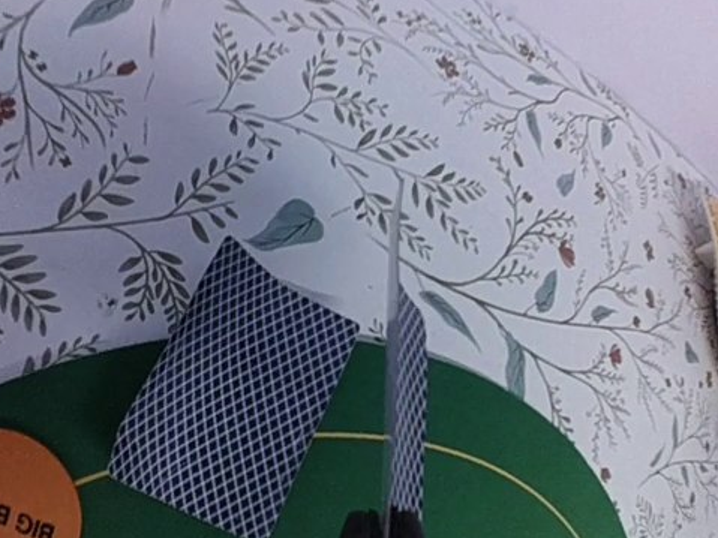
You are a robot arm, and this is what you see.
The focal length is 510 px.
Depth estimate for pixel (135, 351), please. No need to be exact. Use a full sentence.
The estimated depth of pixel (135, 351) from the camera is 0.15 metres.
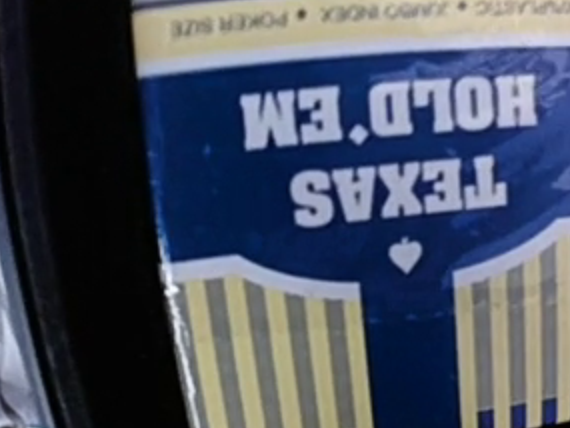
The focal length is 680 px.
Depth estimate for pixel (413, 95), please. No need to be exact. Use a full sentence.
The estimated depth of pixel (413, 95) from the camera is 0.09 metres.
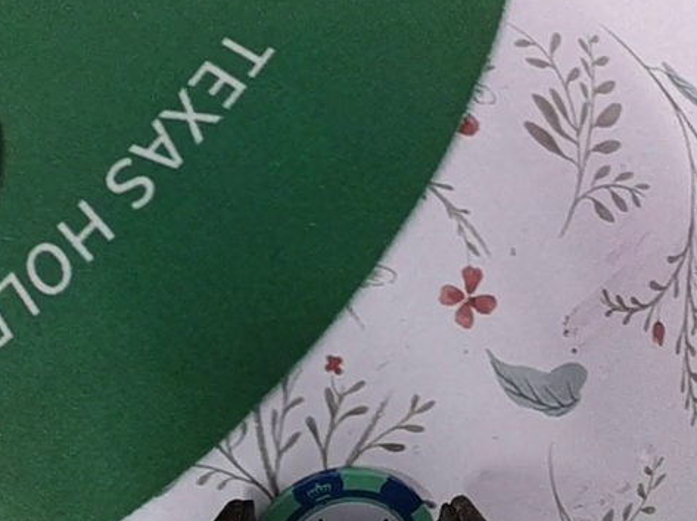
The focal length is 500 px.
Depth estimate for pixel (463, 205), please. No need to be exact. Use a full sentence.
The estimated depth of pixel (463, 205) from the camera is 0.11 metres.
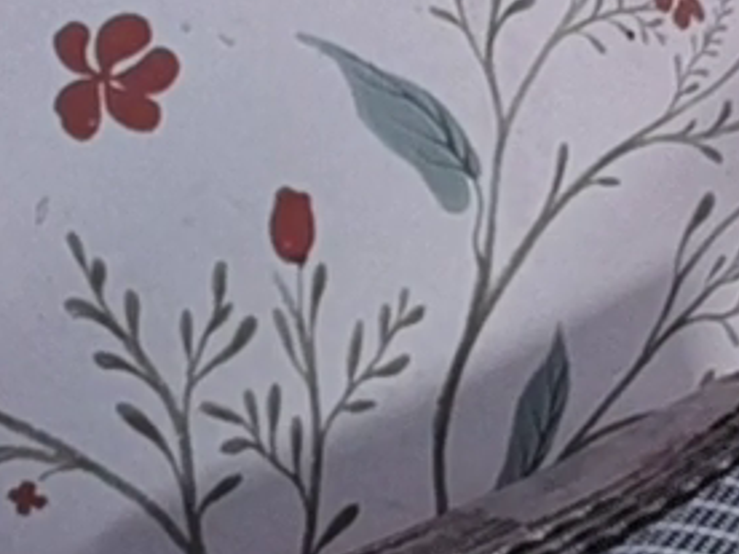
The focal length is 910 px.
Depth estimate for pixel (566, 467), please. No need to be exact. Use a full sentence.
The estimated depth of pixel (566, 467) from the camera is 0.12 metres.
